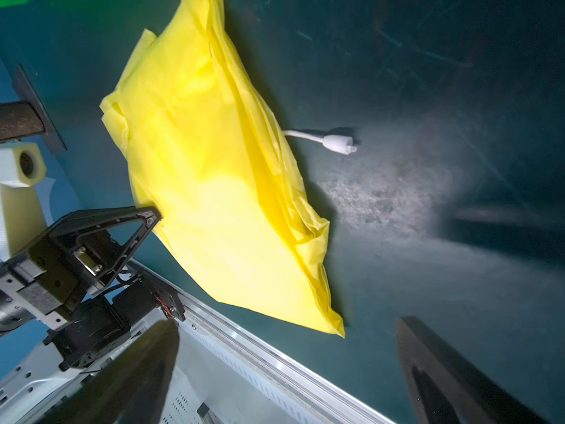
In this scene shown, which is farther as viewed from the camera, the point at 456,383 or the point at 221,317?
the point at 221,317

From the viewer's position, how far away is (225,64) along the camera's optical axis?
129mm

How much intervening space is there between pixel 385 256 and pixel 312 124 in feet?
0.271

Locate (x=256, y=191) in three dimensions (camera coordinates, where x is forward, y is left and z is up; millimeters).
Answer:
(144, 16, 12)

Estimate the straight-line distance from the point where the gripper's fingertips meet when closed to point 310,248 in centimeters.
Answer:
6.5

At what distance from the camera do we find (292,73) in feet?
0.412

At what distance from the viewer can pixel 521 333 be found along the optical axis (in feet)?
0.381

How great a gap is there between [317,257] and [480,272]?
8.3 centimetres

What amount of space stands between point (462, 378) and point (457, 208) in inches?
2.67

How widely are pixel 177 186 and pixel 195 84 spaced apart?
0.081 metres

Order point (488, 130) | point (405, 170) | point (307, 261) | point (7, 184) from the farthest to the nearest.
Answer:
point (7, 184) → point (307, 261) → point (405, 170) → point (488, 130)

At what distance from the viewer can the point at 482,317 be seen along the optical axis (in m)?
0.123

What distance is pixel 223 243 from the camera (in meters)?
0.198

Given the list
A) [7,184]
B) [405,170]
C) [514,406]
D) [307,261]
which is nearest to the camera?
[514,406]

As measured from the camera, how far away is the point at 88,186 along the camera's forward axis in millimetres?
459

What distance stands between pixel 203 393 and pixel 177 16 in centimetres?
80.0

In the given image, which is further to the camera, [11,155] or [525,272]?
[11,155]

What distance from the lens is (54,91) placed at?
1.123ft

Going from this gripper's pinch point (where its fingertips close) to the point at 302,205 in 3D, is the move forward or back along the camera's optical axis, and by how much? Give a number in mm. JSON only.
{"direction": "forward", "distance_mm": 52}

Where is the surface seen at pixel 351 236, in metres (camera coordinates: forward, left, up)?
(0.148, -0.043, -0.014)

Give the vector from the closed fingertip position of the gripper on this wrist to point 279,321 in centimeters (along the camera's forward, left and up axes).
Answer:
(14.7, 0.3, -5.5)

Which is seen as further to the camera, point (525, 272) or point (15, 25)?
point (15, 25)

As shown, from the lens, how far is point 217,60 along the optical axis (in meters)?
0.127

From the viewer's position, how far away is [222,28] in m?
0.125

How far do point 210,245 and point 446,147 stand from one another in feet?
0.596

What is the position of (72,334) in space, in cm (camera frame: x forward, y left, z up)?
(37.2, 32.8, -17.8)

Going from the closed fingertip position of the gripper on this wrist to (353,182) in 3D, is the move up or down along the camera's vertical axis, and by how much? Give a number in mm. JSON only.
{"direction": "up", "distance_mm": 63}
